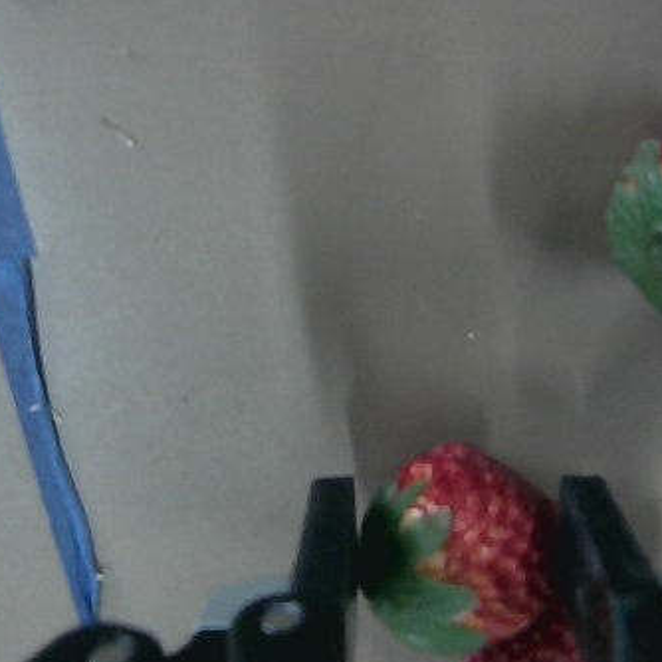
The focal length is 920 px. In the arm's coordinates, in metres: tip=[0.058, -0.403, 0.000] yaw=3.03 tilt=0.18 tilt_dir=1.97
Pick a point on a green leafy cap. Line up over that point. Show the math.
Green leafy cap: pixel (393, 565)
Going straight down, the gripper lands at: (457, 534)
Error right in the picture ~ -0.013 m
Error up in the picture ~ 0.007 m (measured in the arm's xy plane; from this camera angle, the point appears below the landing spot)
Picture right, in the arm's axes = (cos(yaw), sin(yaw)) = (cos(3.03), sin(3.03)) = (-0.994, 0.111)
Picture up, in the arm's axes = (-sin(yaw), cos(yaw)) = (-0.111, -0.994)
Move = error right * picture right + error up * picture up = -0.013 * (-0.994, 0.111) + 0.007 * (-0.111, -0.994) = (0.012, -0.008) m
New position = tip + move = (0.058, -0.403) + (0.012, -0.008) = (0.070, -0.411) m
Distance to move = sqrt(0.012**2 + (-0.008)**2) = 0.014 m
Lined up before the move (within 0.02 m)? 0.014 < 0.02, so yes
